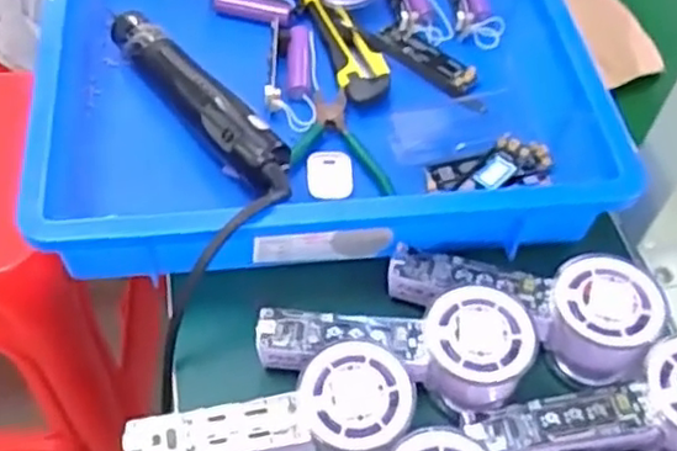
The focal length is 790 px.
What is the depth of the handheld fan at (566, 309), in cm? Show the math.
Endpoints: (397, 247), (642, 359)
Actual size ≈ 15.6 cm
Size in pixels = √((642 - 397)² + (359 - 247)²) = 269 px
Distance = focal length × actual size / size in pixels = 790 × 15.6 / 269 = 45.8 cm
